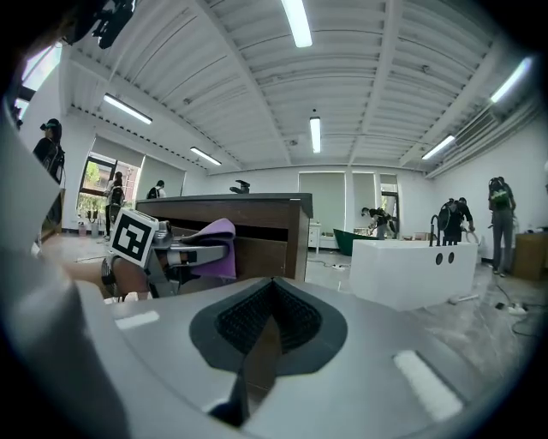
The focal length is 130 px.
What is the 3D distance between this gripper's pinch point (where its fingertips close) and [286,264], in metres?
0.124

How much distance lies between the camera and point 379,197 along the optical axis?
11.530 feet

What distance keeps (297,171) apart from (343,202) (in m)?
1.881

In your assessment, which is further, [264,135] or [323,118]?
[264,135]

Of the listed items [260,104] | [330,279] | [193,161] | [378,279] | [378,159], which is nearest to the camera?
[378,279]

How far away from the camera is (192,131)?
2540mm

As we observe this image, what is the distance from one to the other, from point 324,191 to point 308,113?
2482mm

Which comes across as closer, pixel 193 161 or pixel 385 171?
pixel 385 171

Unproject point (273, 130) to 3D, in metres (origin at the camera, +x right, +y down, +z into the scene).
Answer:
(-0.007, -1.804, 2.567)

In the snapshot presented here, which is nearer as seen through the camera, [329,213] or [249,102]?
[249,102]

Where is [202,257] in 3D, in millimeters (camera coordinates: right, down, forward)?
(-106, 66, 172)

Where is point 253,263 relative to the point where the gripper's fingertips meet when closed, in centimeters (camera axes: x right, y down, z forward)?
(-3.4, 4.6, 13.6)

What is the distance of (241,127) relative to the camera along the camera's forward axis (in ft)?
8.916

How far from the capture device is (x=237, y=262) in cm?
25.4

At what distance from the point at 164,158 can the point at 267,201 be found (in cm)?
529.1

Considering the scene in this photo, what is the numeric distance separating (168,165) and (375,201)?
23.758 ft

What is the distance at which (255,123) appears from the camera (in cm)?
257.5

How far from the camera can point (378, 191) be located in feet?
11.605

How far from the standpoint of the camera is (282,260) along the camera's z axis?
0.224 m

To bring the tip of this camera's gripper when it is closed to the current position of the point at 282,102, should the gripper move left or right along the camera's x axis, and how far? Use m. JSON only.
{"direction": "right", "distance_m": 0.160}

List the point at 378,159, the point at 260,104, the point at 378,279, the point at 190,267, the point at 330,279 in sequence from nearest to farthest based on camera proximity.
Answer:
the point at 190,267, the point at 378,279, the point at 330,279, the point at 260,104, the point at 378,159

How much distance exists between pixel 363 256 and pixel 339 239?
90.02 inches

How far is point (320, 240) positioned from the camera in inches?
150.32

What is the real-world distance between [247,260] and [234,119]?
3.208 metres

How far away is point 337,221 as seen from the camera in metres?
3.892

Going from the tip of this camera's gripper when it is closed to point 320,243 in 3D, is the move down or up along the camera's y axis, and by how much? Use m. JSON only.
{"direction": "down", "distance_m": 0.900}

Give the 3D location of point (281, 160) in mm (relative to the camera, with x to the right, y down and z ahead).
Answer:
(257, -1814, 4315)
